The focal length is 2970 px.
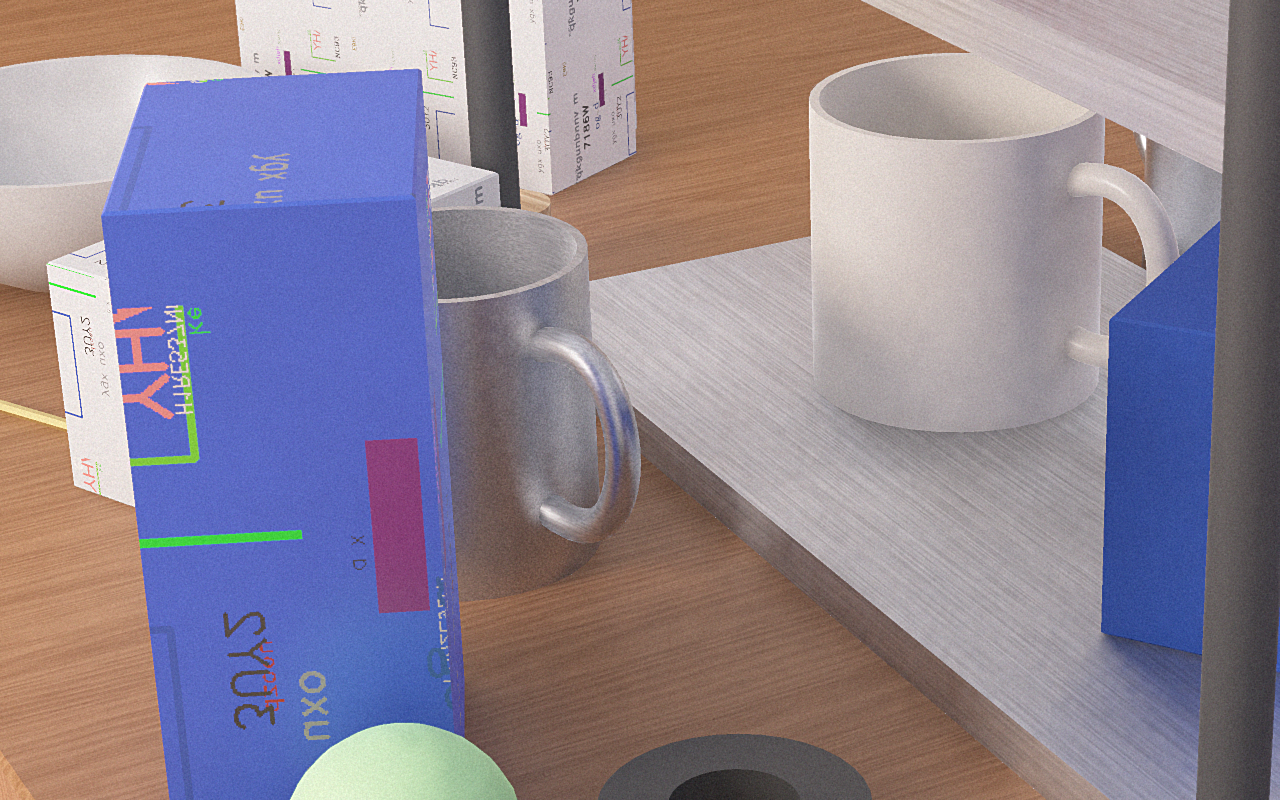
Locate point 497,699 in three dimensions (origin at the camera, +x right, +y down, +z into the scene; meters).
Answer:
(-0.039, 0.081, 0.806)

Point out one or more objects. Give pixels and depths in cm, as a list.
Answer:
- mug (961, 244): 89.5 cm

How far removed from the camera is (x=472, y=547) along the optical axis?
854mm

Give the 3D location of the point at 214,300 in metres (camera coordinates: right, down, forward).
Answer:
(-0.095, -0.022, 0.665)

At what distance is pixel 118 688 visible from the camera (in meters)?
0.82

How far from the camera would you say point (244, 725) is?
2.323 feet

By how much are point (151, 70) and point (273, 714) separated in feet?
1.72

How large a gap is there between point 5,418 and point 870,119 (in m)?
0.30

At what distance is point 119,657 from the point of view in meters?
0.84

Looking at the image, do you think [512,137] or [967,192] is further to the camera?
[512,137]

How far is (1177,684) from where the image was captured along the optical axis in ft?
2.52

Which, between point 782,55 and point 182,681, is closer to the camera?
point 182,681

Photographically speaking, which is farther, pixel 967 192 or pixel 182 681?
pixel 967 192

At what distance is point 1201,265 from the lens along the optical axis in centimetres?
79.0

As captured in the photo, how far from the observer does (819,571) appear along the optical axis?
844 mm

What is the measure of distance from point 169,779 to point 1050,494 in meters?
0.29

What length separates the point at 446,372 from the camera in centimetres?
83.2

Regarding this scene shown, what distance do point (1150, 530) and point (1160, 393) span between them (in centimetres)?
3.9
